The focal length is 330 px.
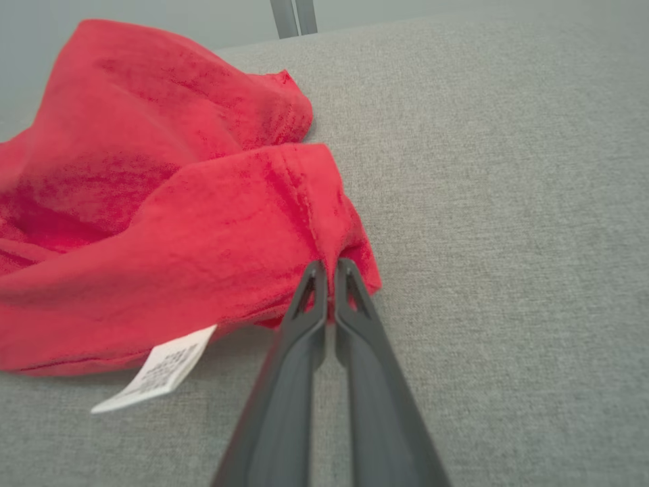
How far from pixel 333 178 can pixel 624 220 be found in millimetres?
141

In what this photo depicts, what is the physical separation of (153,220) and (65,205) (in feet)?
0.18

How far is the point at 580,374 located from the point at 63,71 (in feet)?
0.79

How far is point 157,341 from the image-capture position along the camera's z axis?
12.2cm

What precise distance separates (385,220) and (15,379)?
19.9 centimetres

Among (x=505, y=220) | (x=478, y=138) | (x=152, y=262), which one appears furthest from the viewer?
(x=478, y=138)

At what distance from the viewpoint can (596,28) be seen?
27.1cm

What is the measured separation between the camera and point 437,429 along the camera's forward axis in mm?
122

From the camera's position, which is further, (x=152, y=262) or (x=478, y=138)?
(x=478, y=138)

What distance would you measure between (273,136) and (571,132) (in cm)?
17.2

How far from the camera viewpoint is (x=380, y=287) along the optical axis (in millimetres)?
147

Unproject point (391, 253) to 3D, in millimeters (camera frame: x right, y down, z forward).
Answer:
(32, 5, 161)

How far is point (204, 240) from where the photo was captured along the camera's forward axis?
0.12m

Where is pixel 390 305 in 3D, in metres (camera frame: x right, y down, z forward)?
(0.029, 0.027, 0.148)

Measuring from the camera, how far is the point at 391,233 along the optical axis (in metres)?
0.17

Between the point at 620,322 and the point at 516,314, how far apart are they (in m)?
0.04

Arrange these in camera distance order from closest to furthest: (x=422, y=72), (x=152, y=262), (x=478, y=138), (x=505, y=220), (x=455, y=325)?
(x=152, y=262) → (x=455, y=325) → (x=505, y=220) → (x=478, y=138) → (x=422, y=72)

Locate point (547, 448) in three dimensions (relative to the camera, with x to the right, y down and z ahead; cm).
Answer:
(7.8, 7.1, 11.5)

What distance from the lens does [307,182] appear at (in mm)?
127

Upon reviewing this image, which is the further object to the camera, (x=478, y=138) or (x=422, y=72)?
(x=422, y=72)

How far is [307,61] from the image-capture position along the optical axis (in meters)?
0.29

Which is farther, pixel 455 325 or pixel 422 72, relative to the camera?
pixel 422 72

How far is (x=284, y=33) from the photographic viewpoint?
24.41 inches
